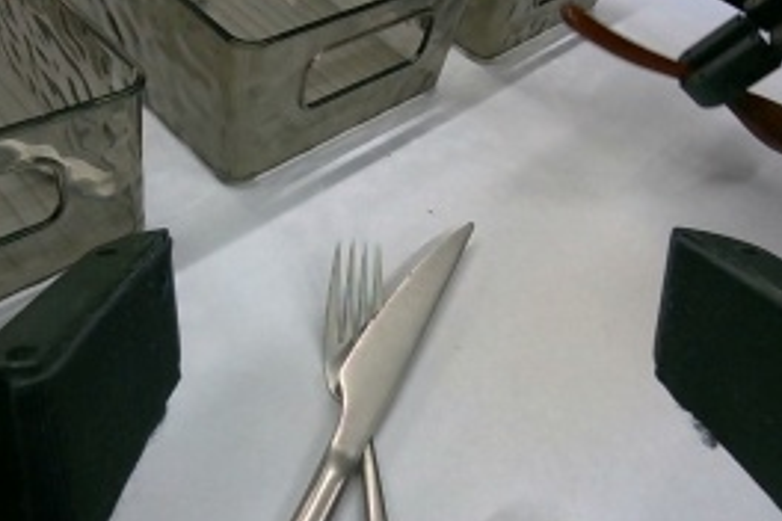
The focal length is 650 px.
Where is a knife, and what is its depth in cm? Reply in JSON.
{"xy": [377, 359], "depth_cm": 23.8}
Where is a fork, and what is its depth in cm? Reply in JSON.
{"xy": [356, 291], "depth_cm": 26.5}
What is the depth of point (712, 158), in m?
0.386
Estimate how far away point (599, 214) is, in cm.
33.1
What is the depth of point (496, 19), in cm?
37.7
